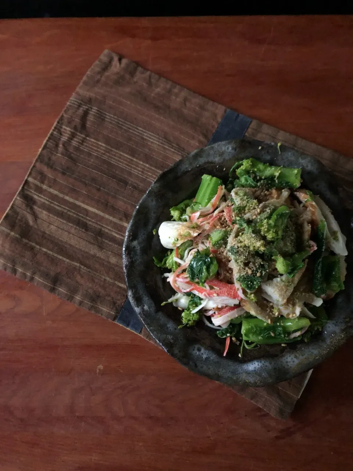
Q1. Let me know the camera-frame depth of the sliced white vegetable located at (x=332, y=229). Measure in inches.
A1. Approximately 18.5 inches.

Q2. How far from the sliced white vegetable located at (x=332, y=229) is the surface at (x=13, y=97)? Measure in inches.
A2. Approximately 15.4 inches.

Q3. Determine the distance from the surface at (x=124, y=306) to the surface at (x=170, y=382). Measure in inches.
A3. Approximately 3.5 inches.

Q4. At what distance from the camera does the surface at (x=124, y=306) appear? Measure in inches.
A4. Approximately 22.2 inches.

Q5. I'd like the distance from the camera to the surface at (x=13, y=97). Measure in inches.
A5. Approximately 24.8 inches.

